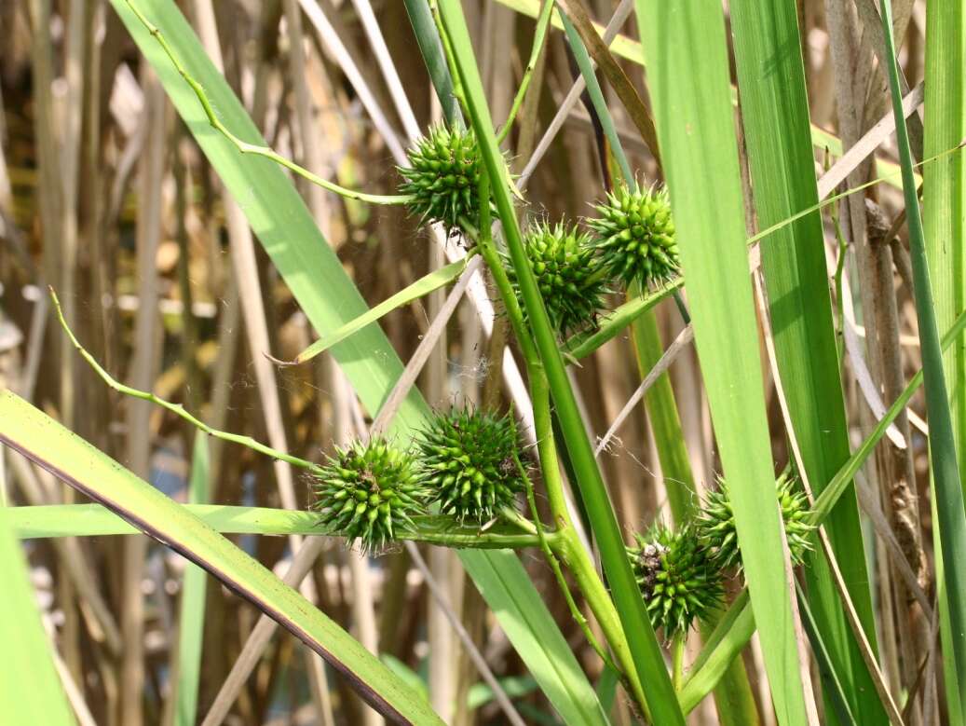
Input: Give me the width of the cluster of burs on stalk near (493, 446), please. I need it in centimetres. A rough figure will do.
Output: 8 cm
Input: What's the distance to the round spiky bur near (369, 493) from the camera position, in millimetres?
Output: 264 mm
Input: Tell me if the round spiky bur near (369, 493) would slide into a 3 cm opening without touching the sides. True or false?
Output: true
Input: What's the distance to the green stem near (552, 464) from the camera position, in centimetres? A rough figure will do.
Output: 26 cm
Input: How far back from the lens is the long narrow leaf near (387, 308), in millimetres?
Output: 256 mm
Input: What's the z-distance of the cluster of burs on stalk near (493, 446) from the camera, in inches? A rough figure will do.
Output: 11 in
